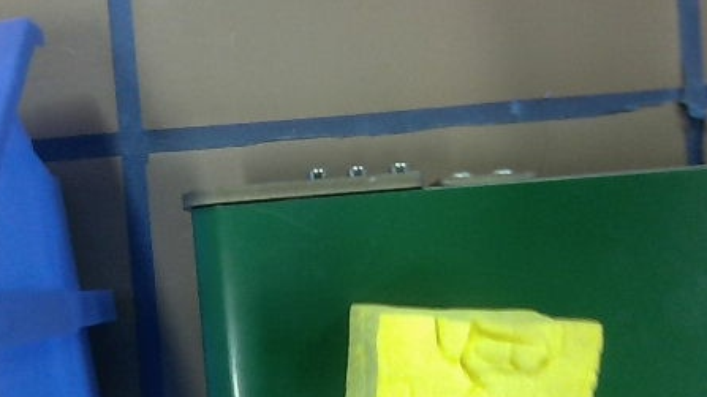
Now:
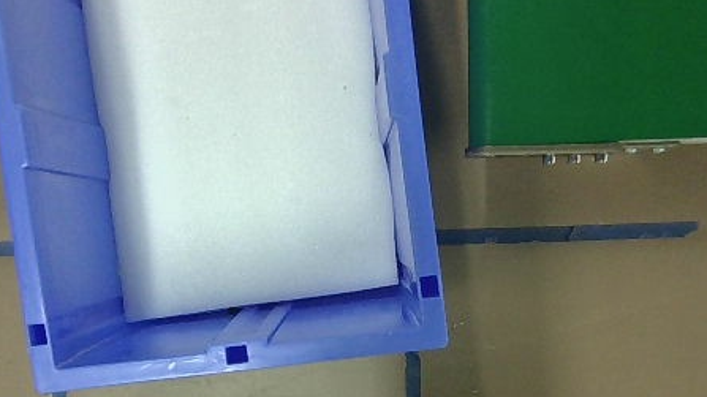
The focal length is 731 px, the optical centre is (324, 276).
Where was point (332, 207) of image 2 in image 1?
out of view
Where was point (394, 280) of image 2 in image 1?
out of view
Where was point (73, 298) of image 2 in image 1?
out of view
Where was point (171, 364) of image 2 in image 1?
out of view
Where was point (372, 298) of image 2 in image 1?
out of view
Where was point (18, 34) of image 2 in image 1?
out of view
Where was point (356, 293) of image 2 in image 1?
out of view
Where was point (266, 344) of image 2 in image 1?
out of view
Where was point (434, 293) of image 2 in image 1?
out of view
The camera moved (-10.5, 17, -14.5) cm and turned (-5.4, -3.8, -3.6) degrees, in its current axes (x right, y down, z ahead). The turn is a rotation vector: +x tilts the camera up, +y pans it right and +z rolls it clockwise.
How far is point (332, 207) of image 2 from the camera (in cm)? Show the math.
In image 1: out of view, so can't triangulate
Depth by eye: about 44.1 cm
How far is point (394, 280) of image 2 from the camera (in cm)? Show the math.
In image 1: out of view, so can't triangulate
Depth by eye: about 44.4 cm
